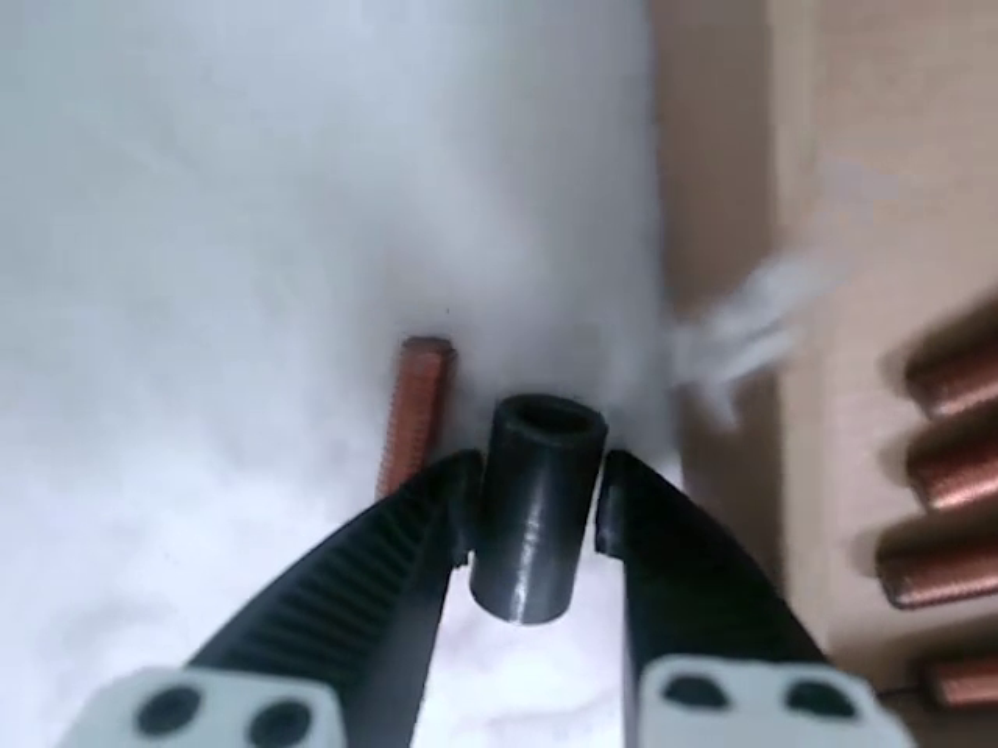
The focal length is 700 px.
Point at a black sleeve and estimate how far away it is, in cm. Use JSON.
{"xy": [538, 522], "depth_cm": 11.5}
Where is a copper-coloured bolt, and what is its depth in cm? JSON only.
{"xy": [418, 409], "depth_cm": 11.5}
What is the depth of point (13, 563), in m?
0.124
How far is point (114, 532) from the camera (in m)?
0.123
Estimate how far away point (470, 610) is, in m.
0.135
